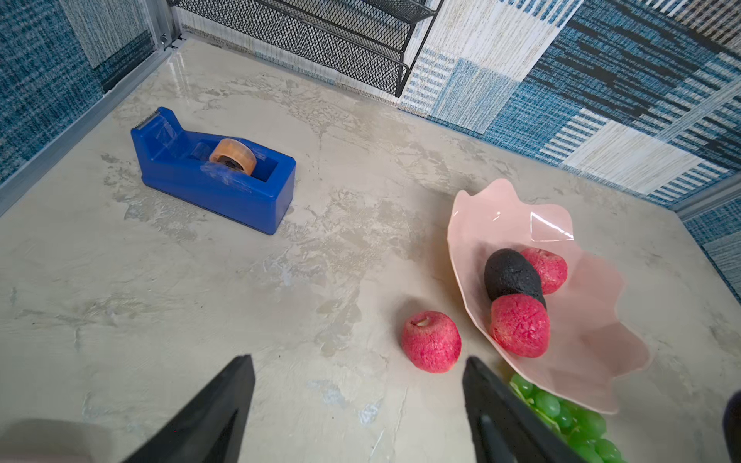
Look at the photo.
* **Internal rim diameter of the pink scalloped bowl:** 23 cm
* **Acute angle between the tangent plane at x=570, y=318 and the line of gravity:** 57°
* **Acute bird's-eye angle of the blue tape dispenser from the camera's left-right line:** 12°
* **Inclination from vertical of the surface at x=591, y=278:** 41°
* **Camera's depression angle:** 53°
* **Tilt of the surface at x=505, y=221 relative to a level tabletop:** 42°
